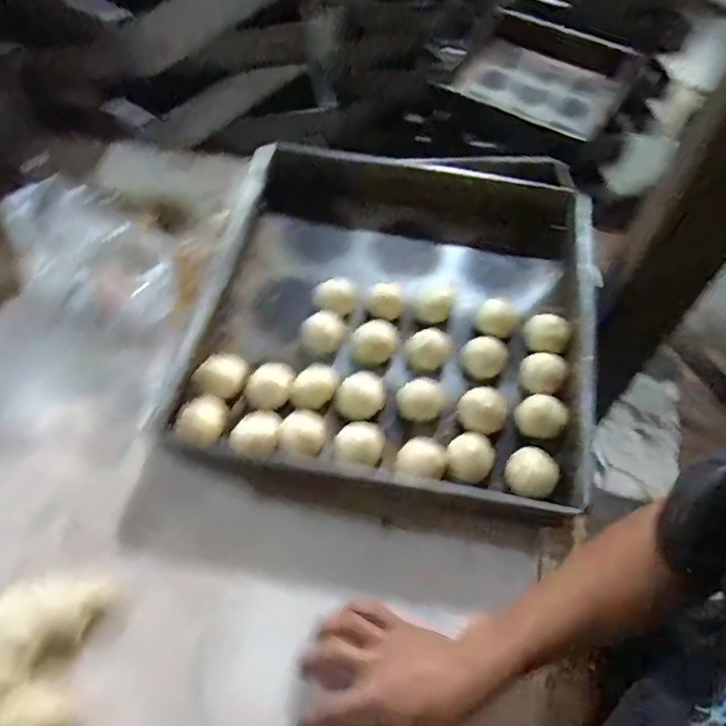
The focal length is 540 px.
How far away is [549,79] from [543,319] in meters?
1.257

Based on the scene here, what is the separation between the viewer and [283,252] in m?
0.676

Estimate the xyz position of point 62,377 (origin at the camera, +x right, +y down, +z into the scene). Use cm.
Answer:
(-31.0, 1.5, 56.4)

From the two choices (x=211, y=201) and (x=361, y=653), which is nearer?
(x=361, y=653)

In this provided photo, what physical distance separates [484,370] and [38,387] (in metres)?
0.465

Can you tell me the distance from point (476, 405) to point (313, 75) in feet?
2.092

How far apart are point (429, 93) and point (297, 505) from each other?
4.083 feet

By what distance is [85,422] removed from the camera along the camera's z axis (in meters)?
0.566

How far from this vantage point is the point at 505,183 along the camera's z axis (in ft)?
2.295

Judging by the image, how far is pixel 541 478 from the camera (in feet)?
1.726

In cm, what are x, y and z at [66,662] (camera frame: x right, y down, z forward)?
(-24.1, 24.4, 43.9)

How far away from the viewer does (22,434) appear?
540 mm

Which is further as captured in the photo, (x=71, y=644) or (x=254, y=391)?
(x=254, y=391)

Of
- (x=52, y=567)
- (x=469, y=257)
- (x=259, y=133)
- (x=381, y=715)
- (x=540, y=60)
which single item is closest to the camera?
(x=381, y=715)

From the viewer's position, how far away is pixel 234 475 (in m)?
0.525

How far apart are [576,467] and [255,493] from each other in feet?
1.041

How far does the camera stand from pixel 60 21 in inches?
27.11

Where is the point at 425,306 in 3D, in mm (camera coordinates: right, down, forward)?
(74, -67, 643)

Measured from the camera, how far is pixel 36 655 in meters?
0.434

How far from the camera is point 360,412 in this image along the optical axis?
1.835 feet

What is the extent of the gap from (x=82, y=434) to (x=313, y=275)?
1.035ft

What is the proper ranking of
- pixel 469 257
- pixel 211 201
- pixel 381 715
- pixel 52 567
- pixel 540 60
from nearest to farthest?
pixel 381 715 → pixel 52 567 → pixel 469 257 → pixel 211 201 → pixel 540 60
